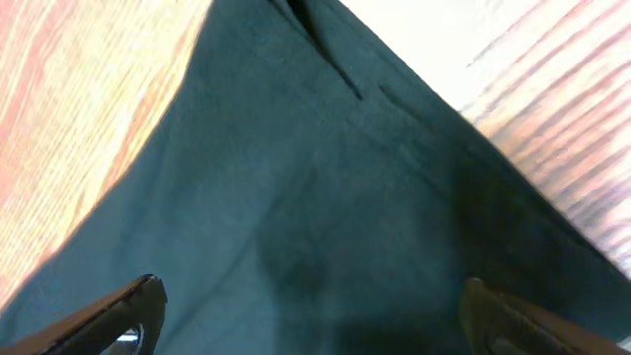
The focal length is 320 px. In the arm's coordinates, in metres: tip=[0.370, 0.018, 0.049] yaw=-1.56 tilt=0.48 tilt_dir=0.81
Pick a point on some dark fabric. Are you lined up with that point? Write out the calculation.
Dark fabric: pixel (314, 202)
Spot straight below the gripper: (356, 239)
Offset right in the image ~ -0.022 m
Offset up in the image ~ 0.015 m
Image right, in the arm's axes = (cos(yaw), sin(yaw)) = (cos(-1.56), sin(-1.56)) = (0.011, -1.000)
Image up, in the arm's axes = (-sin(yaw), cos(yaw)) = (1.000, 0.011)
Move = offset right * image right + offset up * image up = -0.022 * (0.011, -1.000) + 0.015 * (1.000, 0.011) = (0.015, 0.022) m
New position = tip + move = (0.370, 0.018) + (0.015, 0.022) = (0.385, 0.040) m
Length of the move = sqrt(0.015**2 + 0.022**2) = 0.027 m
Lined up (within 0.02 m)? 0.027 >= 0.02, so no
